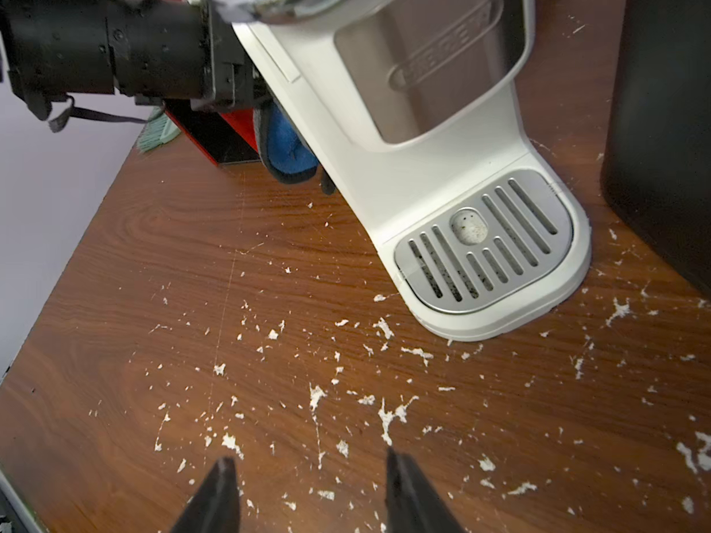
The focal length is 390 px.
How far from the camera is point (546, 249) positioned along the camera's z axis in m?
0.244

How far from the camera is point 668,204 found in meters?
0.212

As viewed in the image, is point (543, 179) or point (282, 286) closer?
point (543, 179)

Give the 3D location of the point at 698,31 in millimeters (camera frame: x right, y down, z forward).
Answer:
(115, -76, 151)

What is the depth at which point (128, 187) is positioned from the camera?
1.893 ft

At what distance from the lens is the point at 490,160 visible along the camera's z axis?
0.269 m

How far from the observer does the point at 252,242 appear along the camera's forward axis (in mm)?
391

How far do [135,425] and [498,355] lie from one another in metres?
0.335

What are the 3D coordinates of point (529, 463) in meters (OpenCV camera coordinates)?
(0.088, 0.096, 0.221)

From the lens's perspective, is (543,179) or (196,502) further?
(543,179)

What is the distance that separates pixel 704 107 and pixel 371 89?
12.4 cm

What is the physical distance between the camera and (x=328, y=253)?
1.112 feet

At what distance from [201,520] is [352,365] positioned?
221 mm

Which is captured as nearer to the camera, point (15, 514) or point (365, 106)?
point (365, 106)

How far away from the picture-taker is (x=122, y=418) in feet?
1.200

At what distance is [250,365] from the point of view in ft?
1.066

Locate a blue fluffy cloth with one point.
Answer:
(288, 144)

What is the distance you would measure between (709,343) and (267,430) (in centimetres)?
26.2
